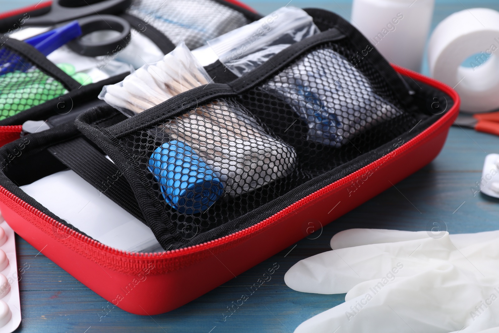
> For this photo, is point (160, 41) or the cotton swab pack located at (199, 138) closer to the camera?
The cotton swab pack located at (199, 138)
> How far back from the lens is the black mesh pocket located at (329, 107)? Answer in cm.
35.3 centimetres
> What's the distance from my viewpoint to the black elastic strap located at (97, 172)? Answer in cm.
32.5 centimetres
> Estimate how far point (336, 158) lies from the black elastic strap located at (97, 172) in the physical scene. Answer in cm.
11.2 centimetres
